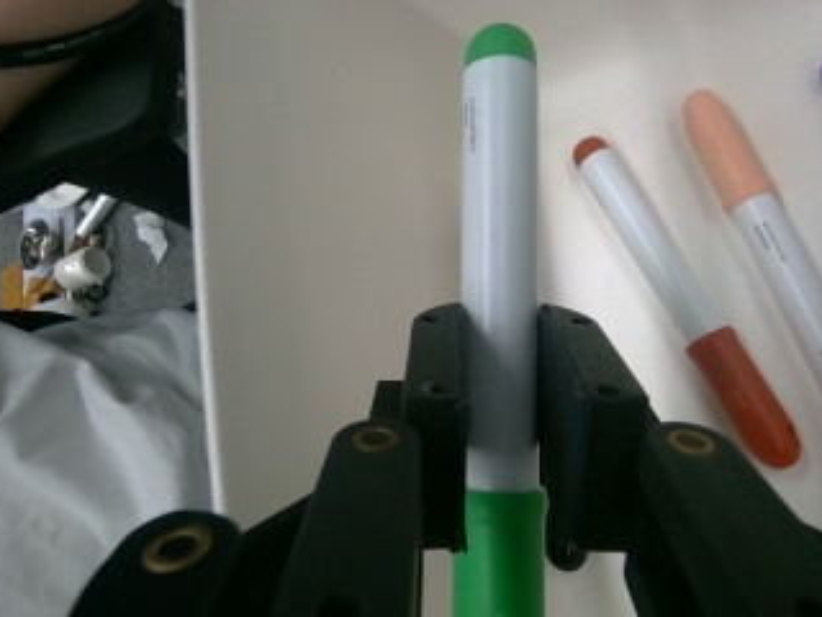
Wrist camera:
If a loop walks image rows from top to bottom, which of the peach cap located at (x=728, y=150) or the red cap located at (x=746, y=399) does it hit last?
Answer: The red cap.
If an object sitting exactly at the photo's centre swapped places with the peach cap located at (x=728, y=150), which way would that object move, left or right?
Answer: Right.
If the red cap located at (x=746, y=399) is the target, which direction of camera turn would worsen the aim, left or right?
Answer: Left.
